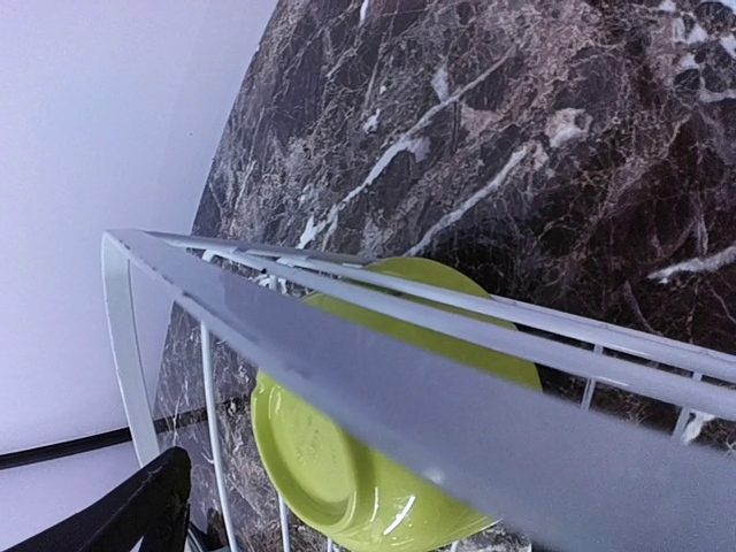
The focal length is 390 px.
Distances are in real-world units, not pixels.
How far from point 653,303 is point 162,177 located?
38.6 centimetres

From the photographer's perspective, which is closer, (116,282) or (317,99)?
(116,282)

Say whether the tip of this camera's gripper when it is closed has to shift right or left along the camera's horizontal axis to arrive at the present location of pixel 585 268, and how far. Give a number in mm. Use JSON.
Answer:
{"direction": "right", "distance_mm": 74}

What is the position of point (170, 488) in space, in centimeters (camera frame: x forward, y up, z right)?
(8.0, -5.2, -4.6)

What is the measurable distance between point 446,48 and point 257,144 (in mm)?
158

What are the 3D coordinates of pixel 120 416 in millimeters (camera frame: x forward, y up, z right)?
(747, -317, -539)

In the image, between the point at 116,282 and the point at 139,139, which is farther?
the point at 139,139

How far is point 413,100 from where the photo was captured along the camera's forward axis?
15.6cm

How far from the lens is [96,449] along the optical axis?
764 millimetres

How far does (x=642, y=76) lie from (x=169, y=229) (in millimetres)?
432

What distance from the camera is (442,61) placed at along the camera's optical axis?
0.142 m

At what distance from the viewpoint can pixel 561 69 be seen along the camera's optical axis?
0.353 feet

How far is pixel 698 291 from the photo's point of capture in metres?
0.086

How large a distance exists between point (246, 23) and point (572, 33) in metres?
0.253

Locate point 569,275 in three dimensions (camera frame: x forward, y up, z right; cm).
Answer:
(11.8, 0.1, 7.0)

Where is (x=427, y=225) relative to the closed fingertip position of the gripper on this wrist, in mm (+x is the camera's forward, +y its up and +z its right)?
(67, 73, 28)

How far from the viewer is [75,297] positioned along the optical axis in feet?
1.306

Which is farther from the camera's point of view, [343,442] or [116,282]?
[116,282]

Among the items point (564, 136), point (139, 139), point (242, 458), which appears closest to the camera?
point (564, 136)

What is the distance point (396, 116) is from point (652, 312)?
129 mm

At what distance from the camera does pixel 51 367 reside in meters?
0.475

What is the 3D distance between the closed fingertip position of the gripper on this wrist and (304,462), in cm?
3.1

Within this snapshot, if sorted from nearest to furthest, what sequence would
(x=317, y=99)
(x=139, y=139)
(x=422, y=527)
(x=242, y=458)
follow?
(x=422, y=527)
(x=317, y=99)
(x=139, y=139)
(x=242, y=458)

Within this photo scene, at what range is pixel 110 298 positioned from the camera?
0.392 ft

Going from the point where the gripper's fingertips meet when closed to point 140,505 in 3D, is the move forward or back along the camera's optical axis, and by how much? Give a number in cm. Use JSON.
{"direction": "back", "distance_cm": 2.8}

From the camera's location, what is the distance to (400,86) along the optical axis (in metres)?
0.160

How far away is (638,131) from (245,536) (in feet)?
1.753
